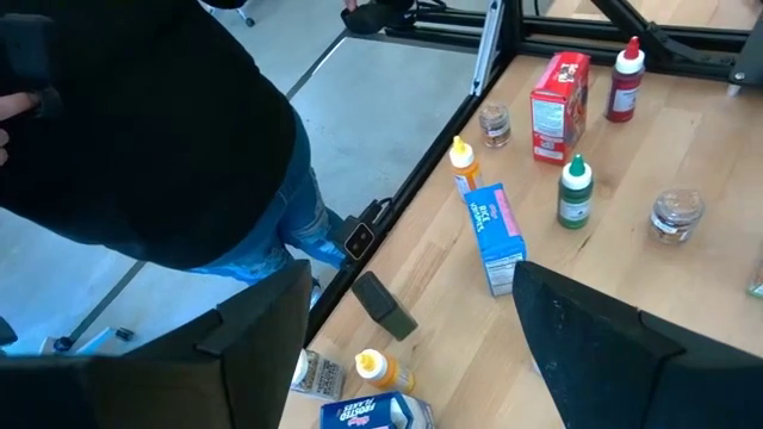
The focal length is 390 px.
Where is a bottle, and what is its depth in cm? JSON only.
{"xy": [628, 66], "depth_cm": 45.2}
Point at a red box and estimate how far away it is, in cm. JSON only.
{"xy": [560, 93], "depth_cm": 42.6}
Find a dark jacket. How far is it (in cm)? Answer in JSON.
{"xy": [144, 174], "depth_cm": 50.5}
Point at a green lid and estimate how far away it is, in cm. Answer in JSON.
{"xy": [578, 165], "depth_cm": 38.8}
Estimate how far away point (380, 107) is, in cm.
203.4
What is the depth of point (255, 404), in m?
0.071
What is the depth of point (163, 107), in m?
0.493
